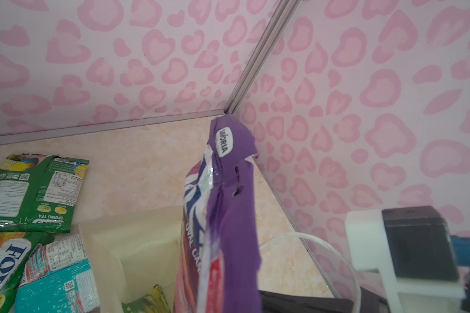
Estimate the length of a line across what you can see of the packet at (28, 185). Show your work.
Physical size ≈ 13.7 cm
Opposite edges: (26, 230), (31, 154)
Apparent size = √((31 - 26)² + (230 - 154)²) = 76 px
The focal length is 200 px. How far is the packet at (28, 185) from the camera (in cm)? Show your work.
Depth = focal length · physical size / apparent size = 200 · 13.7 / 76 = 36.1 cm
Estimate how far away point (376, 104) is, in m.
0.436
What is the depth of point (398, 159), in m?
0.431
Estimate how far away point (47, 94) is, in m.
0.404
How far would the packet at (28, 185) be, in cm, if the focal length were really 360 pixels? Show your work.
Depth = focal length · physical size / apparent size = 360 · 13.7 / 76 = 64.9 cm
